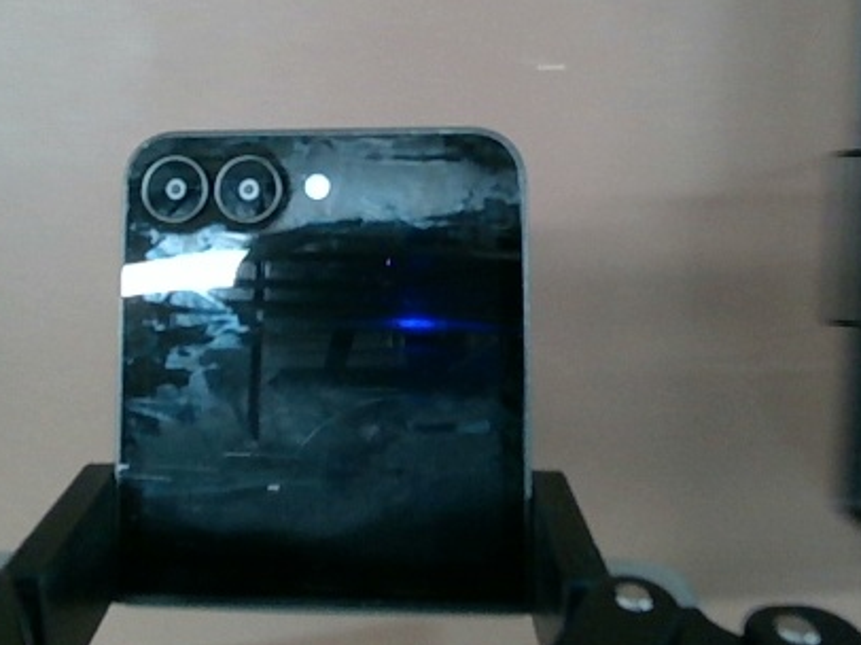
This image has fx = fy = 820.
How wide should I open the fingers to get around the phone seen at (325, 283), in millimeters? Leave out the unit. 74
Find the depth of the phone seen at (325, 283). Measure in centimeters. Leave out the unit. 15.3
